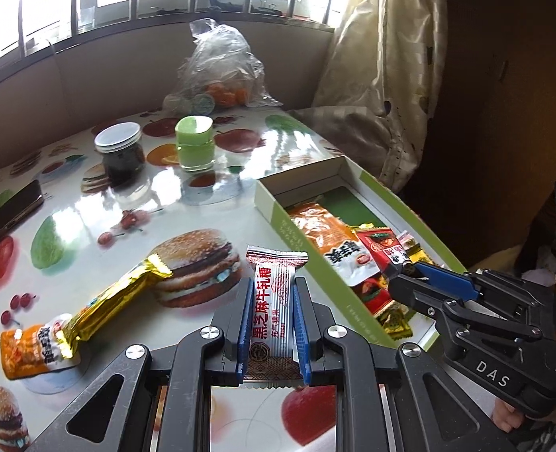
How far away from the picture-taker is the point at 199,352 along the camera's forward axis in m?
0.068

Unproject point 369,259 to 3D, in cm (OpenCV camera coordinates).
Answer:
(9.0, 3.3, 22.9)

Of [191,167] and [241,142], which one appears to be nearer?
[191,167]

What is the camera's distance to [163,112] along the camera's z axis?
0.426 metres

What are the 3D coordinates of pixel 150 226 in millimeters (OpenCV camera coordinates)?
(-142, 1, 248)

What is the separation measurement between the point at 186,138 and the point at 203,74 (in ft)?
0.685

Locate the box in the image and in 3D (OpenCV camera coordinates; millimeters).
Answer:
(272, 203), at (-6, -23, 252)

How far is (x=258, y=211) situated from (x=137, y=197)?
0.515 feet

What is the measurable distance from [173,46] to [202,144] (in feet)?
1.144

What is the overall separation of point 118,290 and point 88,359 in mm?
75

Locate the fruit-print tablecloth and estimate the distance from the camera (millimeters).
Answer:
[84,241], 216 millimeters

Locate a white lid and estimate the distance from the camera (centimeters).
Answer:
(118, 134), 26.6 centimeters

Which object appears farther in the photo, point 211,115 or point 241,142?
point 211,115

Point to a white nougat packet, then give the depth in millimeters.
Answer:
[274, 307], 108 millimeters

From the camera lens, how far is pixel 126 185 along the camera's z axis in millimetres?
286

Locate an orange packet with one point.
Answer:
[28,349]

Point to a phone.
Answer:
(9, 216)

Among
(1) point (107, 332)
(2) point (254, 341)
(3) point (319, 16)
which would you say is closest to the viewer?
(2) point (254, 341)

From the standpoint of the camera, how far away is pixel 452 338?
0.284 feet

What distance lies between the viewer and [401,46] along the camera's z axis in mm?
473

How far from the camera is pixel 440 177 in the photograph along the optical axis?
0.816 meters

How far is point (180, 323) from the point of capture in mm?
186

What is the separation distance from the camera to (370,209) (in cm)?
31.4
